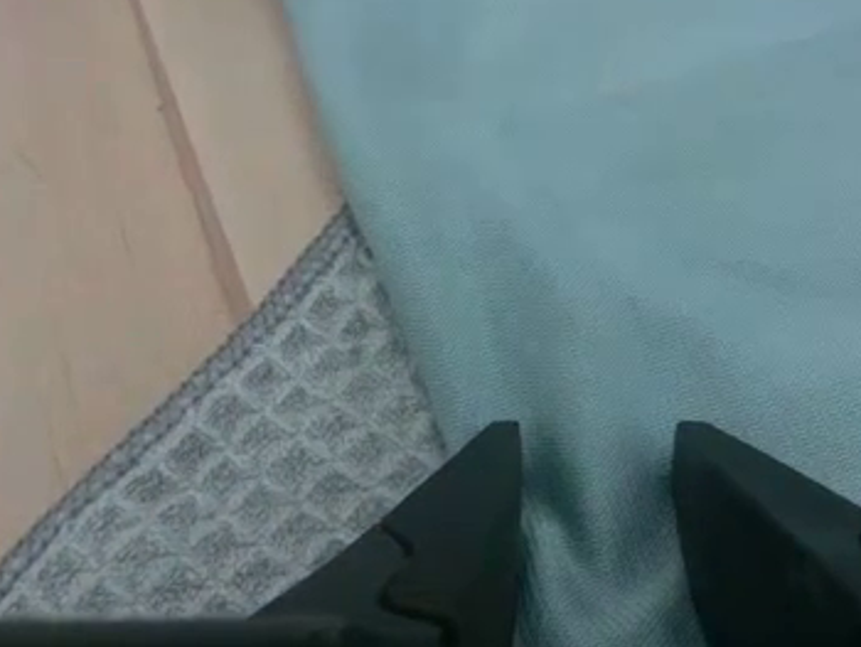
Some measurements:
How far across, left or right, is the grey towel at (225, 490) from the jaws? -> It's 5.1 cm to the left.
